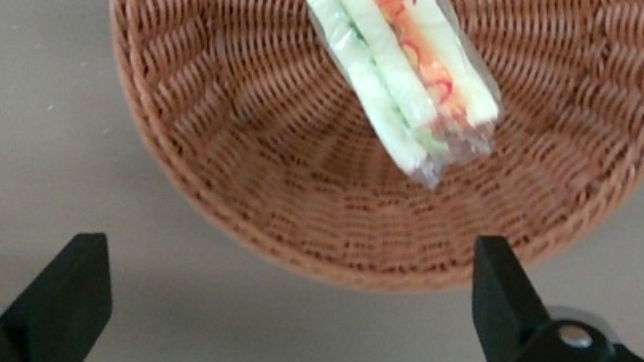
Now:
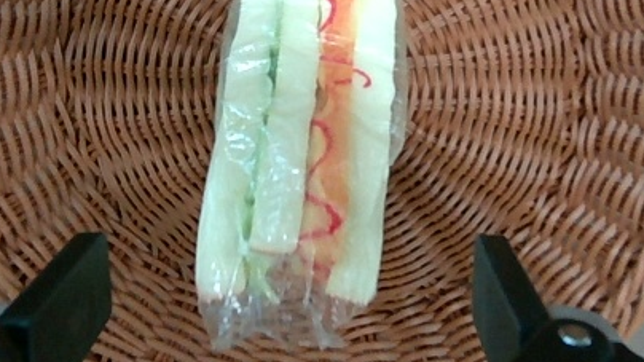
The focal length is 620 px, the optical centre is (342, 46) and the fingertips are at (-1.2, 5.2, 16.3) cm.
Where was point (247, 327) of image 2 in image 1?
[440, 168]
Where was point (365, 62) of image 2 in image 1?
out of view
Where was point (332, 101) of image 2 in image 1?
[402, 25]
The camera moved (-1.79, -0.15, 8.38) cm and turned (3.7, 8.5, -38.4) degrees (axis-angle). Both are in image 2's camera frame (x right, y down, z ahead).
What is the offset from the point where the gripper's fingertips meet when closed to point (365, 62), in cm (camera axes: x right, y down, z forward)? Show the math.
In image 1: out of view, so can't triangulate
Estimated depth ≈ 17.5 cm
Right of the camera = (x − centre x) × depth / focal length = (365 − 342) × 17.5 / 620 = 0.6 cm
Down from the camera = (y − centre y) × depth / focal length = (62 − 46) × 17.5 / 620 = 0.5 cm
Offset = (right, down, depth) − fingertips = (0.6, 0.5, 17.5) − (-1.2, 5.2, 16.3) = (1.8, -4.7, 1.2) cm
Between the fingers? no
